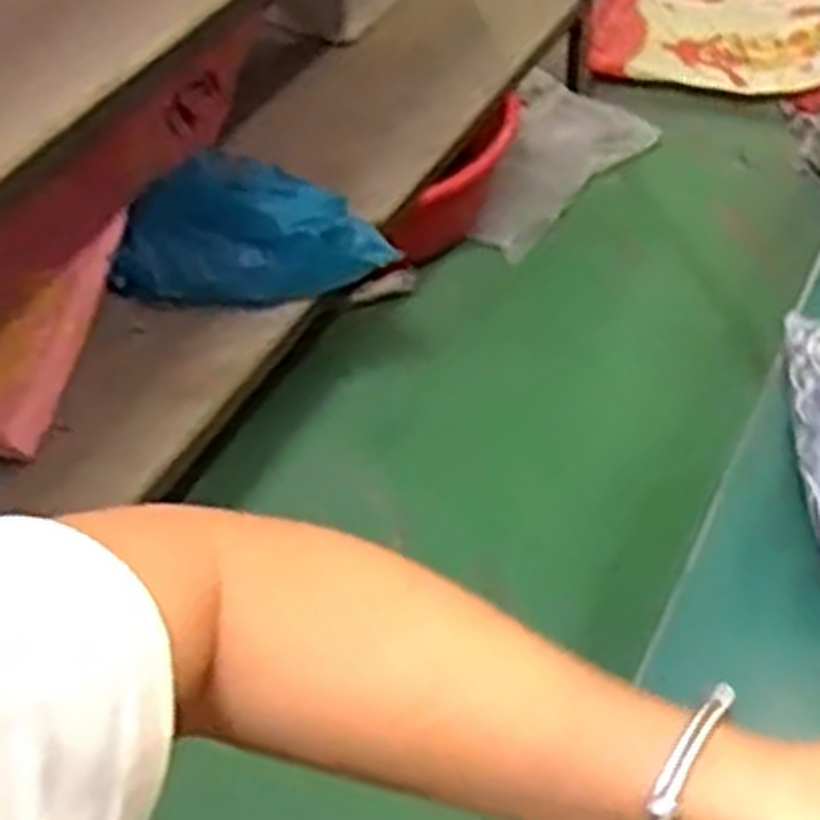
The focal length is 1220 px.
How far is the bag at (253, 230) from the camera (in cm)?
125.8
